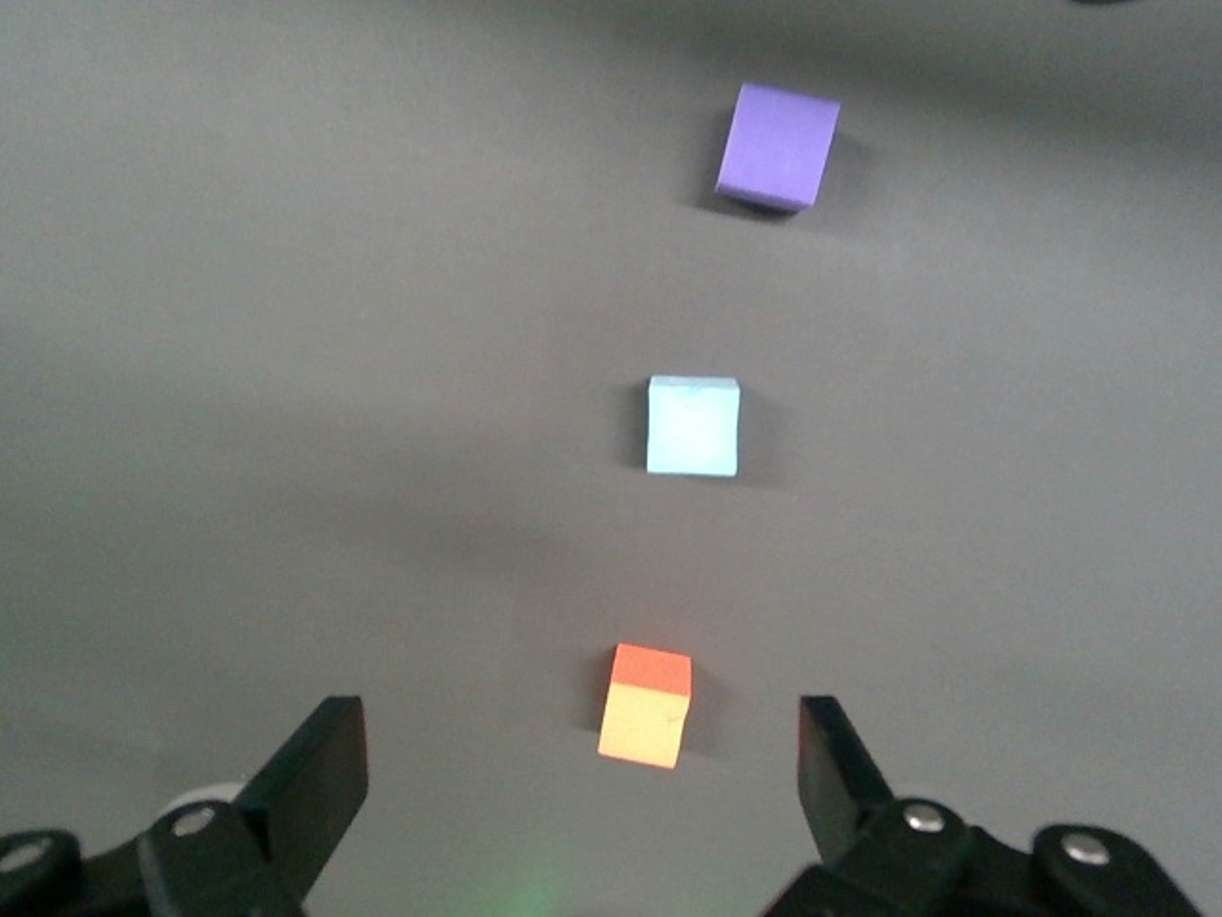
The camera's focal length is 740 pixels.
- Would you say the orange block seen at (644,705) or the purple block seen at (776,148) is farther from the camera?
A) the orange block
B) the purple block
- A) the orange block
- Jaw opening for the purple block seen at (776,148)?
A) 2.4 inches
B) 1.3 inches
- A) 2.4 inches
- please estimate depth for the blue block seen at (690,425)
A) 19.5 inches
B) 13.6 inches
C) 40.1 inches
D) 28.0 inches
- A) 19.5 inches
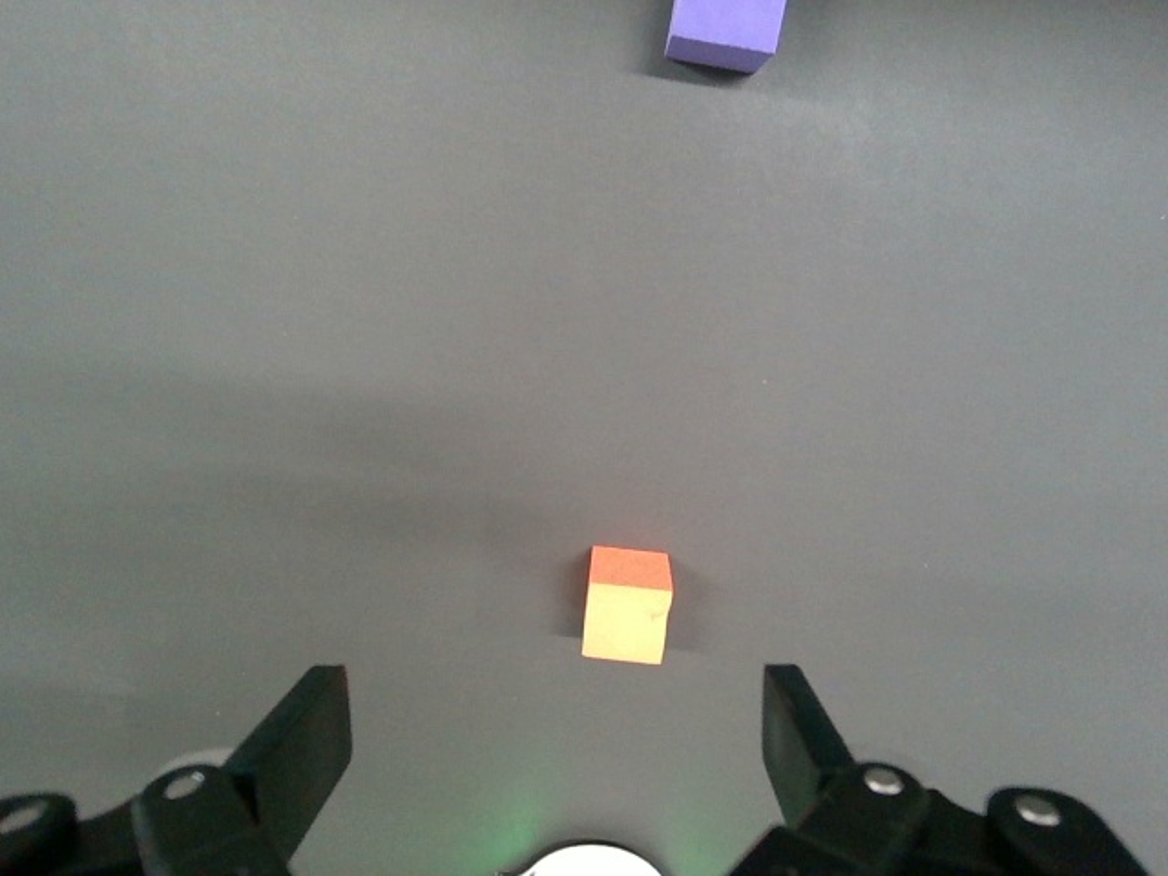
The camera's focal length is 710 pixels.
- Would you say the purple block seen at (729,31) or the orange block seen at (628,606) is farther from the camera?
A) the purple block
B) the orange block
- B) the orange block
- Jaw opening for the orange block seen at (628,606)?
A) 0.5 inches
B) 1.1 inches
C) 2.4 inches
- C) 2.4 inches
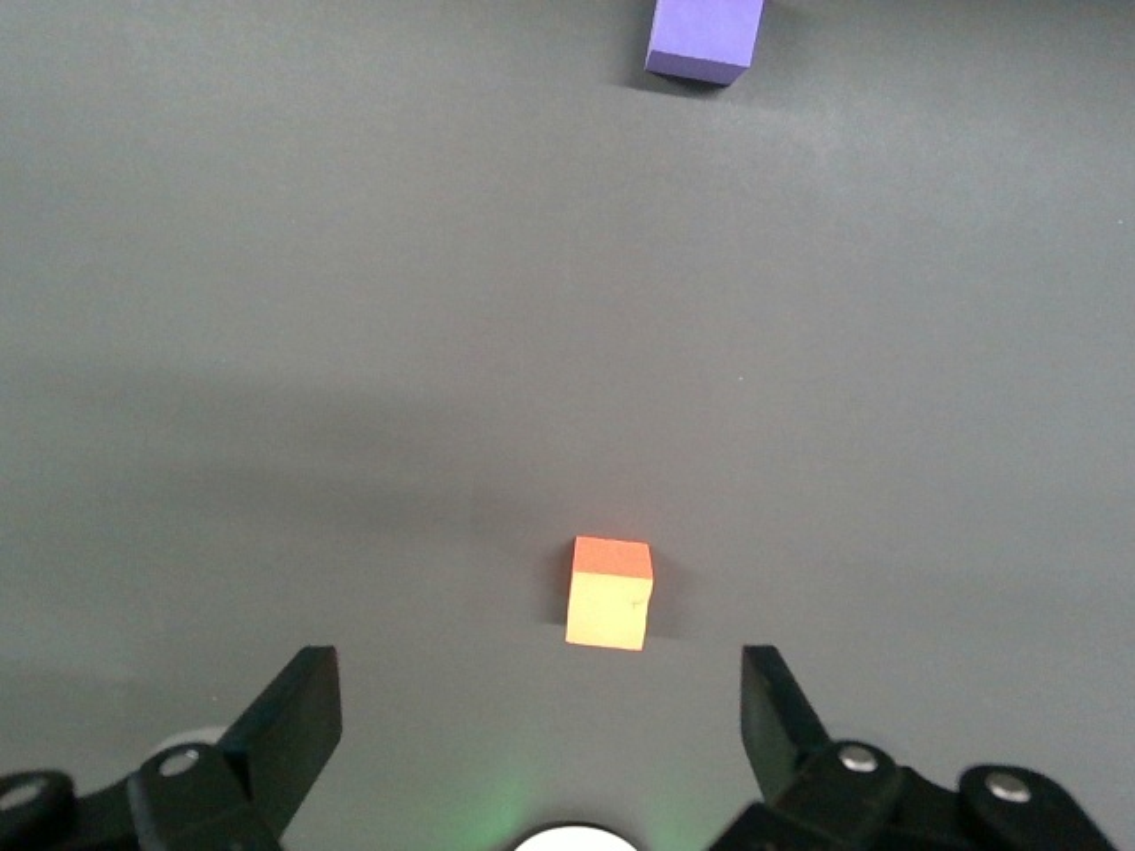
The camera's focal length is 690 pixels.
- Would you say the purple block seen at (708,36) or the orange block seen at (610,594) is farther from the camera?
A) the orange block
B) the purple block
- A) the orange block
